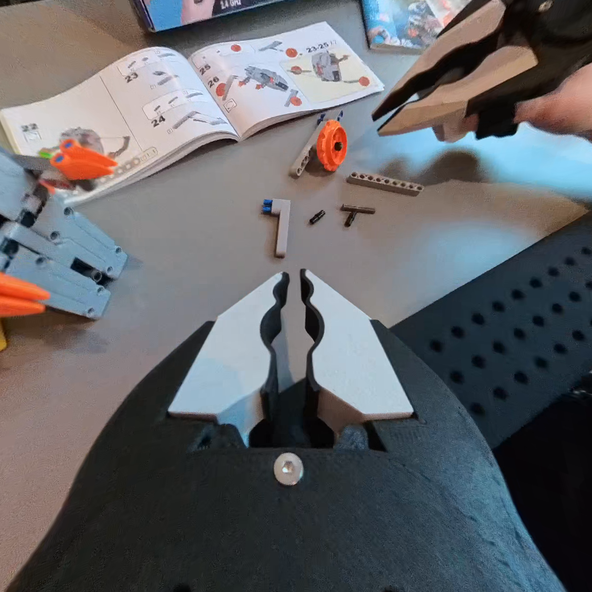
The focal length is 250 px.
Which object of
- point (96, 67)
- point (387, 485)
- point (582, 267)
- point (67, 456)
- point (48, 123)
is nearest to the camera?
point (387, 485)

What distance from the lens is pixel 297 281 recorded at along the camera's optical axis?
207 millimetres

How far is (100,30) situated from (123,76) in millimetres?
106

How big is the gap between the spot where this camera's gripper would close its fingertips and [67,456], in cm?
18.8

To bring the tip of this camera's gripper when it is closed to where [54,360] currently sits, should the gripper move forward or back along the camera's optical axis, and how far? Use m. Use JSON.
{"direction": "forward", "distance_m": 0.023}

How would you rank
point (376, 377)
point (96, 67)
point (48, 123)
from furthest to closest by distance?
point (96, 67) > point (48, 123) > point (376, 377)

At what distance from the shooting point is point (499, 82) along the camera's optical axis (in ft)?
0.56

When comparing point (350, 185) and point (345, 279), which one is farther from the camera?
point (350, 185)

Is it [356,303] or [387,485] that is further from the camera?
[356,303]

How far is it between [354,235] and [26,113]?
0.33 metres

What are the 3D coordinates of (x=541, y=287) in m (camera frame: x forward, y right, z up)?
(0.197, 0.195, 0.007)

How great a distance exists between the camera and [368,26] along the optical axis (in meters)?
0.31

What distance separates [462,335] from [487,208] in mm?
146

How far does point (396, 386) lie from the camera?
0.07 metres

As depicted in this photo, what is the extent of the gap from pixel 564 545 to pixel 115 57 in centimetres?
56.2

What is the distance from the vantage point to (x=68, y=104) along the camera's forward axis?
23.7cm

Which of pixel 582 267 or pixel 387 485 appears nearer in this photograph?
pixel 387 485

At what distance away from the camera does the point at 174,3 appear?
0.24 m

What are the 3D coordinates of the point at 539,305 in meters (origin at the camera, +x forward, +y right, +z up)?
(0.192, 0.188, -0.007)

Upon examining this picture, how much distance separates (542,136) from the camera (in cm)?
27.9

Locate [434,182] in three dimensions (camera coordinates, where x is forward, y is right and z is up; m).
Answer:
(0.248, 0.139, 0.113)

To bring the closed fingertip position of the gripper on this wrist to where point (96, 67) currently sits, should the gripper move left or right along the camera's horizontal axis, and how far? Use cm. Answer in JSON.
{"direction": "left", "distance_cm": 20.8}

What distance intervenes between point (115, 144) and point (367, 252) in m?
0.25

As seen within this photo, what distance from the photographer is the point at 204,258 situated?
0.21m

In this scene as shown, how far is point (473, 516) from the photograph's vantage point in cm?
4.4

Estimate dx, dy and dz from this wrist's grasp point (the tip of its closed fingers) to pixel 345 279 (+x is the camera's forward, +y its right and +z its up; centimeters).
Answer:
(5.8, 4.3, -0.1)

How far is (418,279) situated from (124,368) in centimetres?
24.2
